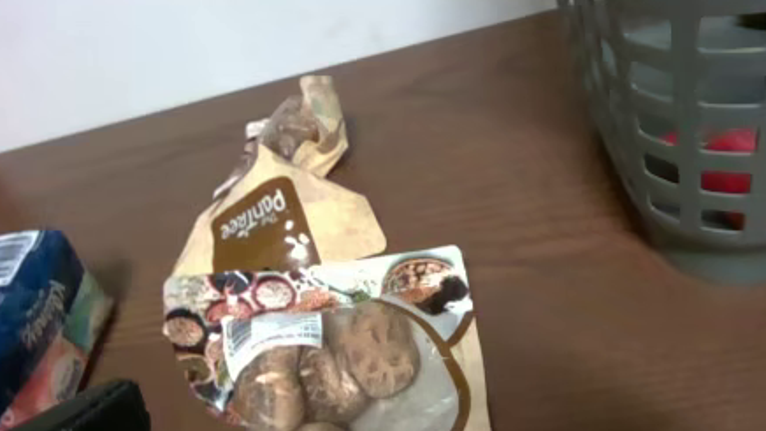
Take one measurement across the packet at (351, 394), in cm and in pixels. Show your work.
True span ≈ 12.7 cm
Edges: (211, 406), (484, 384)
Span in the image = sqrt((484 - 211)^2 + (406 - 384)^2) = 274 px
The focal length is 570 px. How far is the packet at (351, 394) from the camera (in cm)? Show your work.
Distance = focal length * true span / span in the image = 570 * 12.7 / 274 = 26.4 cm
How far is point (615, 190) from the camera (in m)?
0.360
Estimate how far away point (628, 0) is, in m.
0.195
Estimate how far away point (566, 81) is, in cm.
47.6
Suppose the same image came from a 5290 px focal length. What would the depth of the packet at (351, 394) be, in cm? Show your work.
Distance = focal length * true span / span in the image = 5290 * 12.7 / 274 = 245.2 cm
